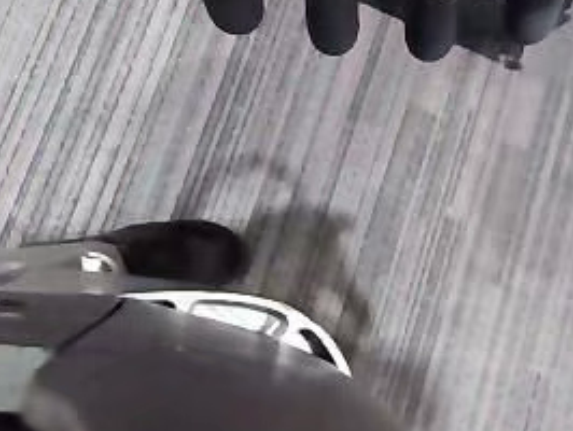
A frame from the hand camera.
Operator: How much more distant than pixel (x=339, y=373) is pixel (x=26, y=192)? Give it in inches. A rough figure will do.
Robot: 16
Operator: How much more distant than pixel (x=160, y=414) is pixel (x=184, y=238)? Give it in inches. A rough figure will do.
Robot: 18
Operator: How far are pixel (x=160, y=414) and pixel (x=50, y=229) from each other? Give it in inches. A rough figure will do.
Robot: 19
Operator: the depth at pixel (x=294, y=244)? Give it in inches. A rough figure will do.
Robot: 23
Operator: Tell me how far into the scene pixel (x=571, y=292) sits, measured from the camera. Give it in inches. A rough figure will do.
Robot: 24
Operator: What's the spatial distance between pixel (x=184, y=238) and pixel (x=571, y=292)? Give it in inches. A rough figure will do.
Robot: 15
